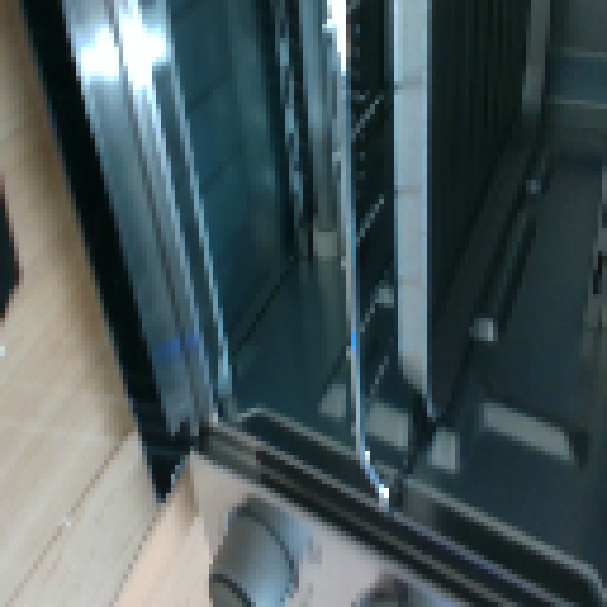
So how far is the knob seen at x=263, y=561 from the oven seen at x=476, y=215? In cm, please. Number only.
15.5
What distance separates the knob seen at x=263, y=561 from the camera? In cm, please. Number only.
23.7
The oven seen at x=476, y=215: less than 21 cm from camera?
No.
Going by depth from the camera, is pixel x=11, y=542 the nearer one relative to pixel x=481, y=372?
Yes.
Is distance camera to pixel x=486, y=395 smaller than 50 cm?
Yes.
